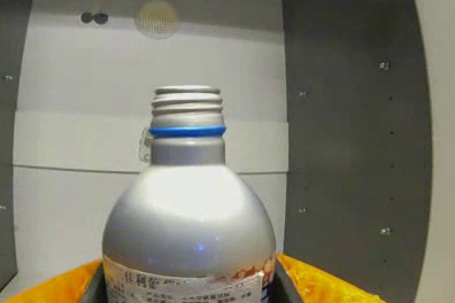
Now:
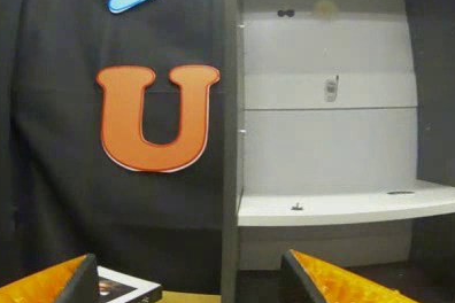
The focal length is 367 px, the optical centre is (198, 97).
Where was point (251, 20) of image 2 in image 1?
[38, 25]
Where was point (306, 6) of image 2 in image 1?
[128, 9]
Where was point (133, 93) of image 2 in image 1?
out of view
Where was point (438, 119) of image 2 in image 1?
[321, 204]
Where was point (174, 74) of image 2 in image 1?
out of view
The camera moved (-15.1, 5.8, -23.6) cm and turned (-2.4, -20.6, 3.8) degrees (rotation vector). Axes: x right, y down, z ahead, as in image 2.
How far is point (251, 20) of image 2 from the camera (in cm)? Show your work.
Same point in image 1: (38, 25)
Lens distortion: too large to triangulate
Estimated depth ≈ 69.4 cm
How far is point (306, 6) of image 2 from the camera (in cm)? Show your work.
Same point in image 1: (128, 9)
Lens distortion: too large to triangulate
Estimated depth ≈ 68.4 cm
